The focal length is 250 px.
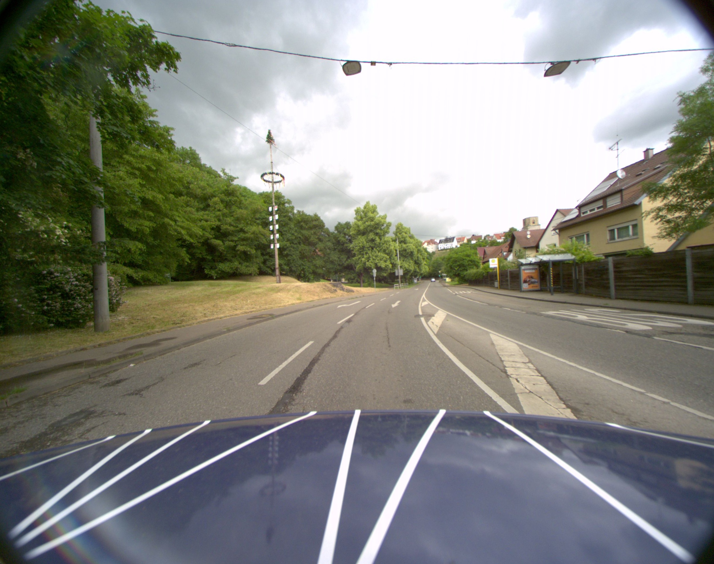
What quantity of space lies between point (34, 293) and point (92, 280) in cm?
146

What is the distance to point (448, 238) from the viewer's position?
35.2 m

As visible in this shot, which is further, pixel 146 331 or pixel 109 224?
pixel 109 224

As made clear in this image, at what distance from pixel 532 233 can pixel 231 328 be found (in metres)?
55.2

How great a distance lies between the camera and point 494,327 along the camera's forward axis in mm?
8552

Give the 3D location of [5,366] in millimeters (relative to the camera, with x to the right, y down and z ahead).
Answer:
(-7427, 1717, 5275)

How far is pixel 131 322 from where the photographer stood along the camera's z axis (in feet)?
31.3

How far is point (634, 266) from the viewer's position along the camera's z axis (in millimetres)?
11265

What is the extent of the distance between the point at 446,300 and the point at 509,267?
12.6 m

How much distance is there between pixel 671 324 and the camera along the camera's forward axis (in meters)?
7.58

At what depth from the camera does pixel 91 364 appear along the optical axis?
5.59m

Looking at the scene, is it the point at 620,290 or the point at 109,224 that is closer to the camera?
the point at 620,290

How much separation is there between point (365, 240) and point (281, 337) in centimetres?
3574

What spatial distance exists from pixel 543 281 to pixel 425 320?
16.1m

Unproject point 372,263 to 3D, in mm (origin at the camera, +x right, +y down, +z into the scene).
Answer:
(2361, -3591, 41623)

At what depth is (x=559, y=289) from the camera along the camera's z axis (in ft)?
60.7

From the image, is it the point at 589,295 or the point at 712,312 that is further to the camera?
the point at 589,295

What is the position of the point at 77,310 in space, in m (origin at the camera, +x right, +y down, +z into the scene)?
(-9.12, 0.82, 8.15)

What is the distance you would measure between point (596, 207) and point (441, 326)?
2690 cm

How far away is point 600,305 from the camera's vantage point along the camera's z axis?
448 inches

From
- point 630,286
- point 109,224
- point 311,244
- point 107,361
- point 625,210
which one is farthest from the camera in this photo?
point 311,244

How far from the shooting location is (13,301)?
723cm

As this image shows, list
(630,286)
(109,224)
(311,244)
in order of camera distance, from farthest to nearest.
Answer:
(311,244) > (109,224) > (630,286)
